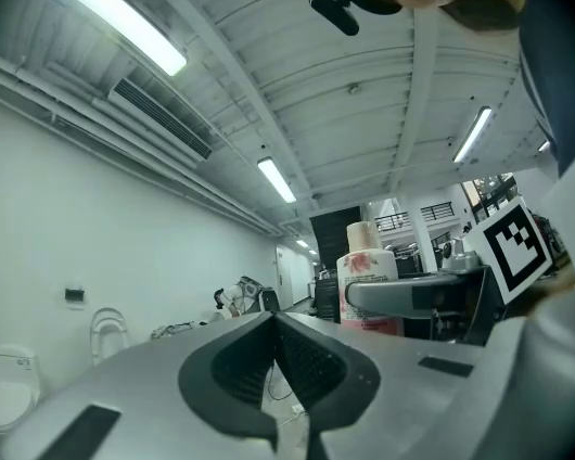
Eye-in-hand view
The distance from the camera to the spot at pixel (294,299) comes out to 5.63 meters.
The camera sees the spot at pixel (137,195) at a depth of 1.56 meters.
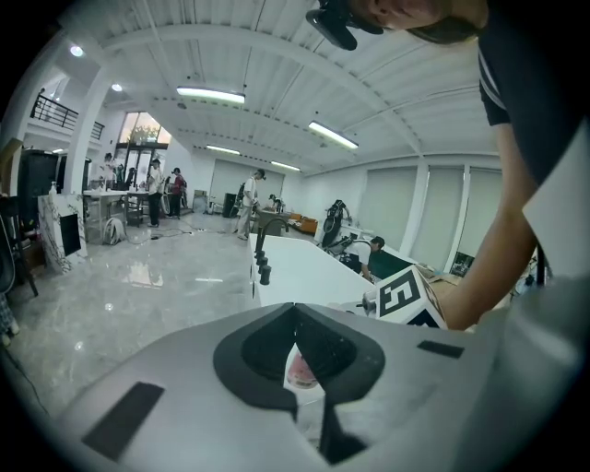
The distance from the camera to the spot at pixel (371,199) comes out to 3.70 meters.
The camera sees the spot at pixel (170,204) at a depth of 3.53 meters.
